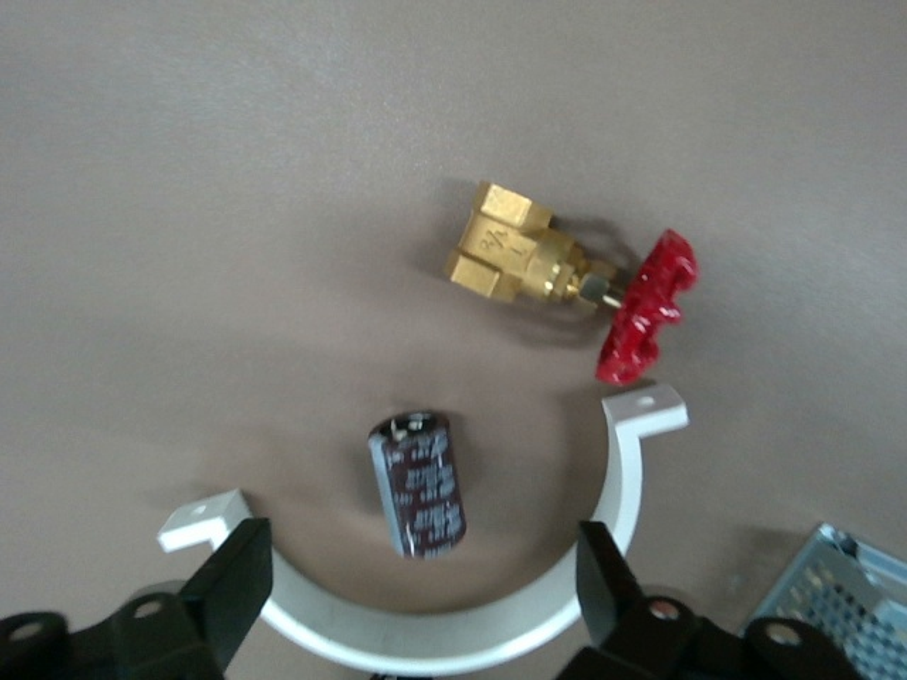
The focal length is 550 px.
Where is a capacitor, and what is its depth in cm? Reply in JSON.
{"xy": [421, 483], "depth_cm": 20.0}
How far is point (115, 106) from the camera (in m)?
0.19
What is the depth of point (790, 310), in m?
0.20
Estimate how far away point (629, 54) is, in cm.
18.3
